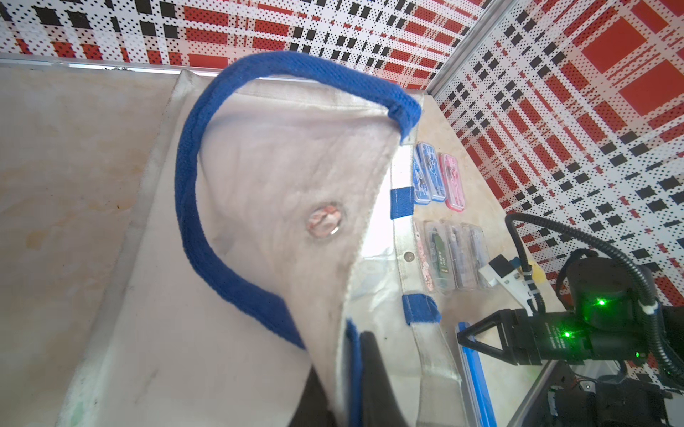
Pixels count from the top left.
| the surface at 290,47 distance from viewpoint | 53.0 centimetres. |
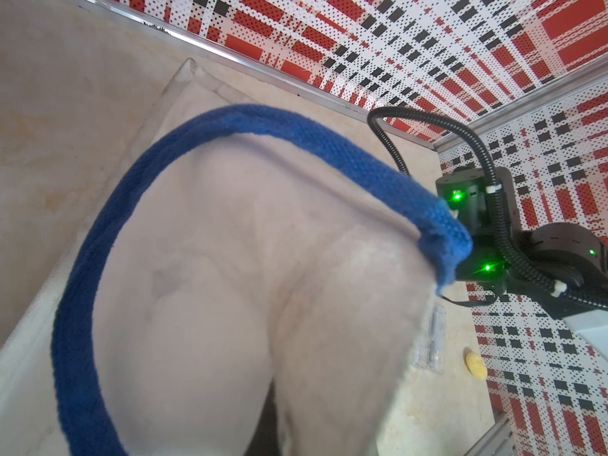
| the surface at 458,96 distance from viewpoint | 66.5 centimetres. |
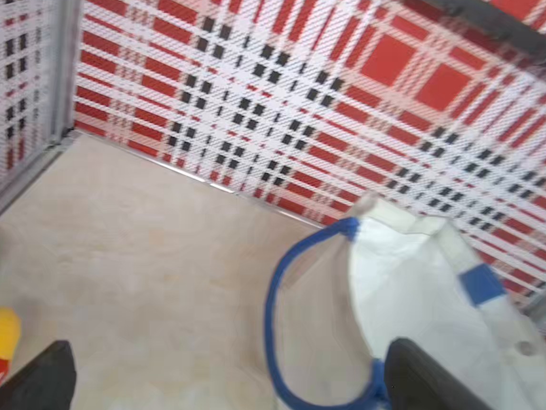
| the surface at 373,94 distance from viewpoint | 61.8 centimetres. |
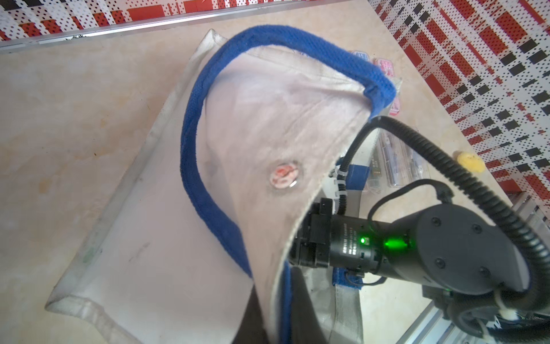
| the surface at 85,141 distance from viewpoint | 31.2 centimetres. |
